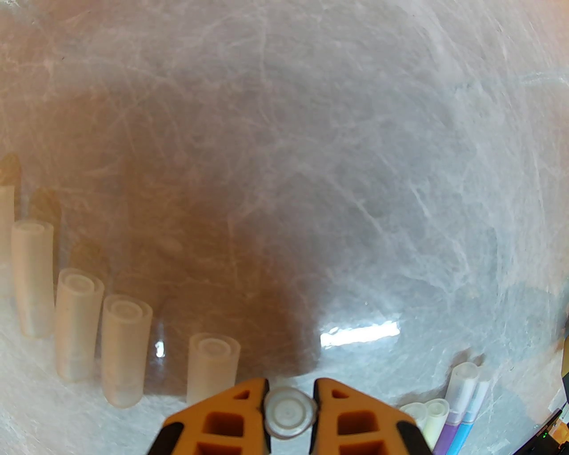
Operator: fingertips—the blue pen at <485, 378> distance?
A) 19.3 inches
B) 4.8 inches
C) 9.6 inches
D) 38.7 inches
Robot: B
